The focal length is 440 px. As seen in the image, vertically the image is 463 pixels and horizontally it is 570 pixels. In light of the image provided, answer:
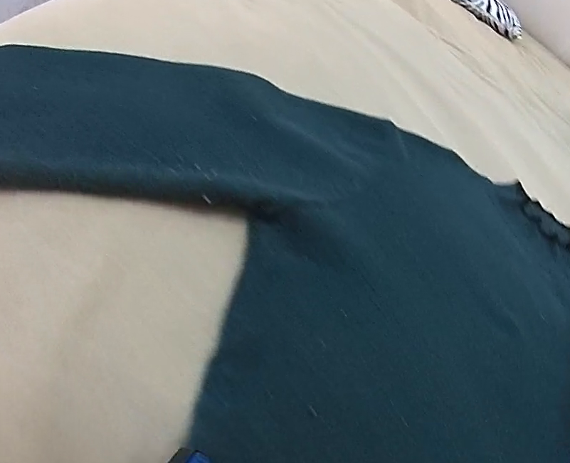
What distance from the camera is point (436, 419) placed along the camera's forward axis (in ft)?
0.590

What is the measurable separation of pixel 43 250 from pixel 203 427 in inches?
3.95

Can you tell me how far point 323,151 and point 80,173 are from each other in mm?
145

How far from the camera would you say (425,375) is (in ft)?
0.635

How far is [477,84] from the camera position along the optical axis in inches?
22.58

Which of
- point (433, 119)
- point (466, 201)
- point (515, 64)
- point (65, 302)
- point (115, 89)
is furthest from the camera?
point (515, 64)

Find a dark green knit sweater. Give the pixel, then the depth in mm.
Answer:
[388, 293], 218 mm

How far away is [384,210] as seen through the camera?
0.842ft

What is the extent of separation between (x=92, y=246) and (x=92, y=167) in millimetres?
44

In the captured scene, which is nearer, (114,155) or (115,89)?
(114,155)

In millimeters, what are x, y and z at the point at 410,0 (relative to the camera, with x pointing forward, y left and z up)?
(725, -205, 450)

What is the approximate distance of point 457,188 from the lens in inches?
12.26

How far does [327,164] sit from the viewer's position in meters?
0.263

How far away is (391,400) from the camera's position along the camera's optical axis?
17.8 centimetres

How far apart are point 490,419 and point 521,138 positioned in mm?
446

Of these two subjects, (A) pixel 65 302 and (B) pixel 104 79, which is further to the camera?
(B) pixel 104 79

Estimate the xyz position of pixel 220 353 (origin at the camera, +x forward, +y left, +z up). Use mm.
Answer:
(167, 27, -47)

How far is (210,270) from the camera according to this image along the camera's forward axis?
191mm
